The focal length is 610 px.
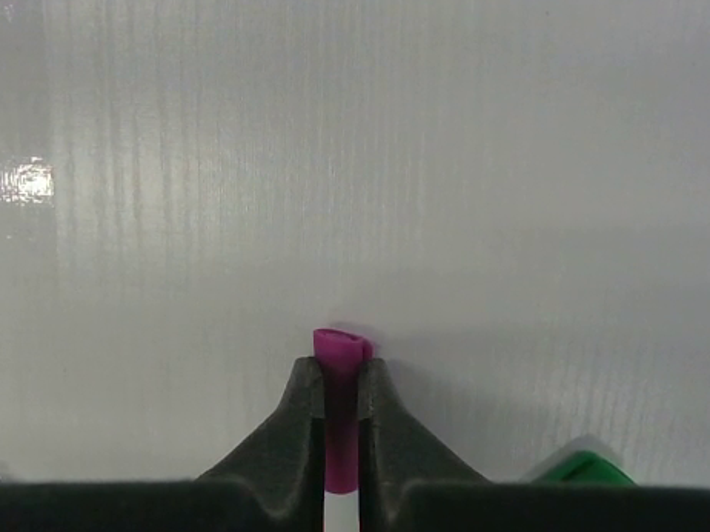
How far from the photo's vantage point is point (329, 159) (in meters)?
0.144

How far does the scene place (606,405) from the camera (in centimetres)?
14.7

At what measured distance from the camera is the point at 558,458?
151 mm

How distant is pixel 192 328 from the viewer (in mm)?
154

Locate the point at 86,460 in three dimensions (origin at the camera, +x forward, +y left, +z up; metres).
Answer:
(0.162, 0.074, -0.054)

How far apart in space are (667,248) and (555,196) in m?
0.029

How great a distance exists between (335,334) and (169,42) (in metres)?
0.079

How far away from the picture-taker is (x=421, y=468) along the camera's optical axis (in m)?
0.080

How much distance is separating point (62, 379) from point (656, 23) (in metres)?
0.168

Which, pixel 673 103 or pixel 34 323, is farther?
pixel 34 323

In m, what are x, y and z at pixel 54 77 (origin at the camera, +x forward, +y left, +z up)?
(0.146, 0.072, 0.045)

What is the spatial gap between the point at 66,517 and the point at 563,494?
0.093ft

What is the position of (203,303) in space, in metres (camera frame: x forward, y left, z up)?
(0.152, 0.038, -0.010)

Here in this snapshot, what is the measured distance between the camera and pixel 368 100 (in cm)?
14.1

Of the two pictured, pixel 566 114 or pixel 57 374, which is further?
pixel 57 374

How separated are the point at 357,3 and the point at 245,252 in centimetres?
6.3

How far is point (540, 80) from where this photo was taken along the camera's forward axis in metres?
0.137

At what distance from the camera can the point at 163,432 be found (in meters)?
0.159

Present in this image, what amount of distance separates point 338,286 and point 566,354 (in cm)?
5.8

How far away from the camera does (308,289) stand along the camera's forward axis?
0.149 m
